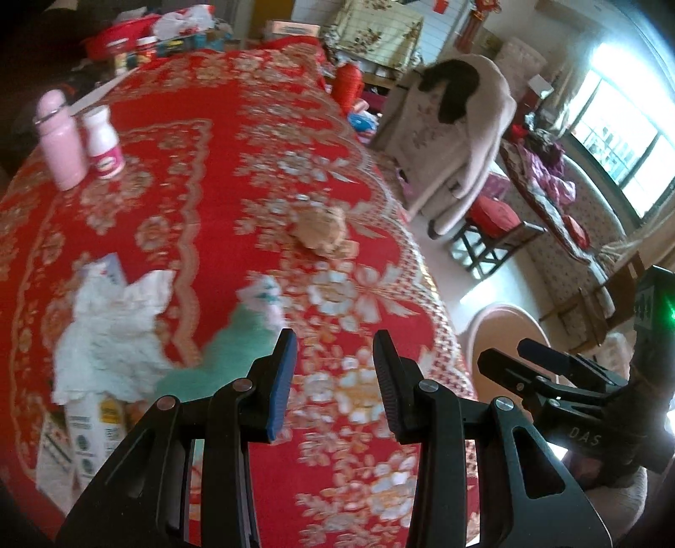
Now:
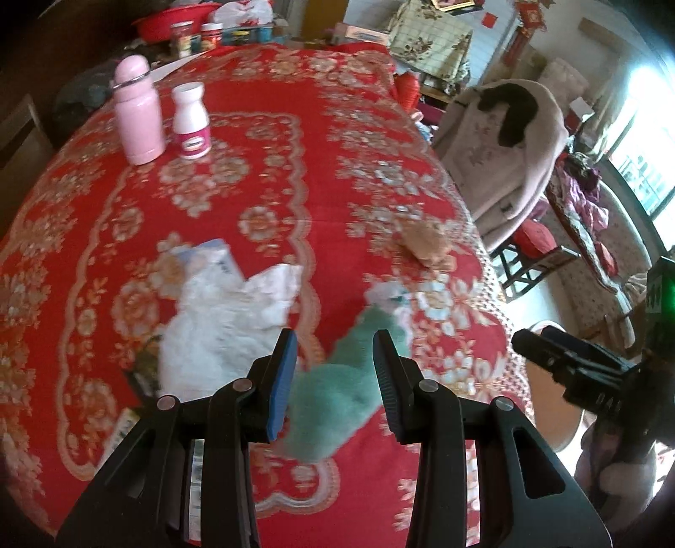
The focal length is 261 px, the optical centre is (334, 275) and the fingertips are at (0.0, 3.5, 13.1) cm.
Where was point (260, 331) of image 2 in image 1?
[134, 338]
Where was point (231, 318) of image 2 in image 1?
[108, 327]
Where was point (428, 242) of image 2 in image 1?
[316, 228]
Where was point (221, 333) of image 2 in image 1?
[99, 341]
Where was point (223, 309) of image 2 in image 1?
[102, 318]
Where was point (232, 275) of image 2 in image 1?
[118, 285]
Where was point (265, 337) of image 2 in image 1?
[139, 342]
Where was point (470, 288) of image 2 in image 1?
[382, 276]
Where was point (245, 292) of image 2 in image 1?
[123, 301]
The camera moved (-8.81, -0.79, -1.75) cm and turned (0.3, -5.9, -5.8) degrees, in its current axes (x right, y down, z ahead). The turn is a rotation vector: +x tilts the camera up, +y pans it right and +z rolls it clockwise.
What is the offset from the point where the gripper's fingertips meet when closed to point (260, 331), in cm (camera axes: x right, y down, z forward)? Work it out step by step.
In image 1: (134, 338)
Lens distortion: too large to triangulate
Depth by eye ≈ 18.0 cm
Right of the camera ≈ -5.3 cm
Down from the camera ≈ 4.1 cm
From the fingertips = (right, down, depth) - fingertips = (-5.3, 4.1, 18.0) - (0.0, 3.5, 13.1) = (-5.3, 0.6, 4.9) cm
Is that point where the fingertips would close? no
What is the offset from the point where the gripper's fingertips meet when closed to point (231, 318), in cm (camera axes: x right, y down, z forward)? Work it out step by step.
In image 1: (108, 327)
Lens distortion: too large to triangulate
Depth by eye ≈ 17.6 cm
Right of the camera ≈ -7.4 cm
Down from the camera ≈ 3.1 cm
From the fingertips = (right, down, depth) - fingertips = (-7.4, 3.1, 17.6) - (0.0, 3.5, 13.1) = (-7.4, -0.4, 4.5) cm
Is that point where the fingertips would close? no
